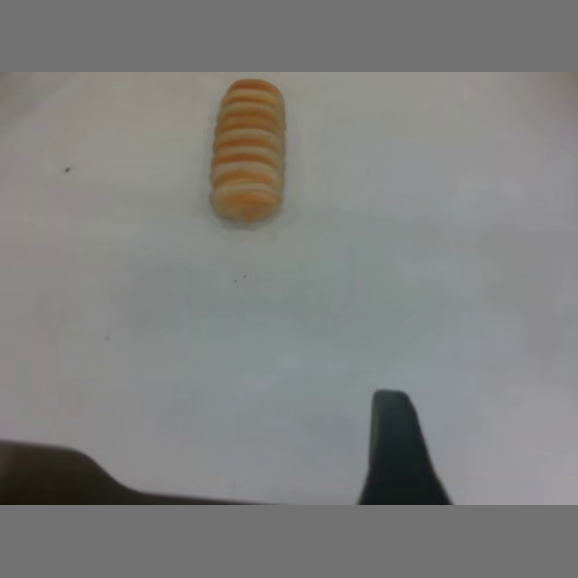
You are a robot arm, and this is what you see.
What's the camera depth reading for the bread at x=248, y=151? 18.5 in
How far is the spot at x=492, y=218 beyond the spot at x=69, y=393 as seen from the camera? 3.3 in
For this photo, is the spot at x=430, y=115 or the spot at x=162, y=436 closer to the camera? The spot at x=162, y=436
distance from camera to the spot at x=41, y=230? 18.7 in
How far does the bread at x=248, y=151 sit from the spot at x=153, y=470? 10.5 in
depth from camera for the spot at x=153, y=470 15.6 in
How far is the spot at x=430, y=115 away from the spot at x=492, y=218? 5.0 in
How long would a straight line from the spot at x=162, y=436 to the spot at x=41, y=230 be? 8.3 in
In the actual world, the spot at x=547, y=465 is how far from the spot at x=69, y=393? 14.1 in
